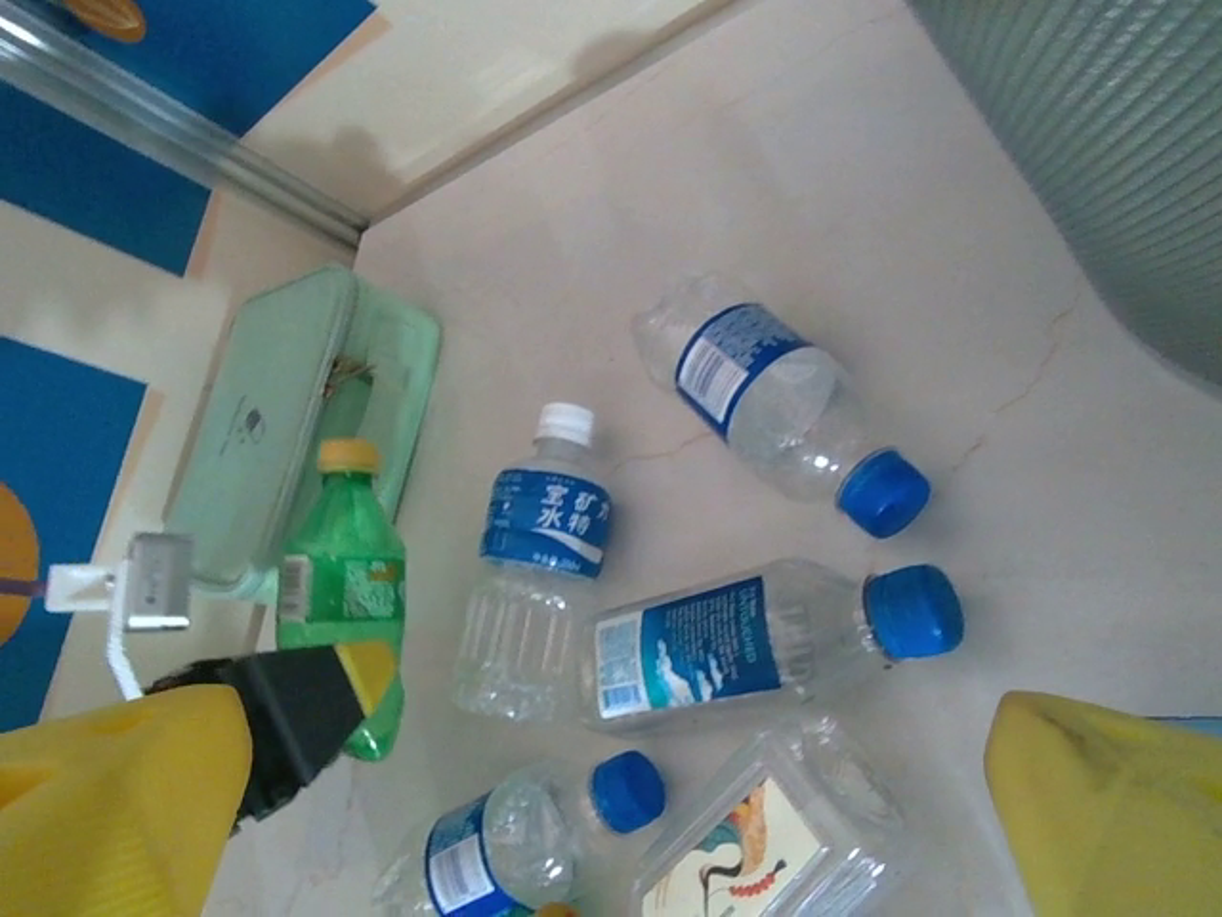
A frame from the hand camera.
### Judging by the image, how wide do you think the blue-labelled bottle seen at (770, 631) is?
Close to 47 mm.

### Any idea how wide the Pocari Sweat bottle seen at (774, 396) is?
About 54 mm across.

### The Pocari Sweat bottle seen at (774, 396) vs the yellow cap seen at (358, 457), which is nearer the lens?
The Pocari Sweat bottle is nearer.

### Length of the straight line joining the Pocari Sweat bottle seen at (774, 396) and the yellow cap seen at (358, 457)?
It's about 216 mm.

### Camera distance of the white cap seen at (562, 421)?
I'd say 397 mm.

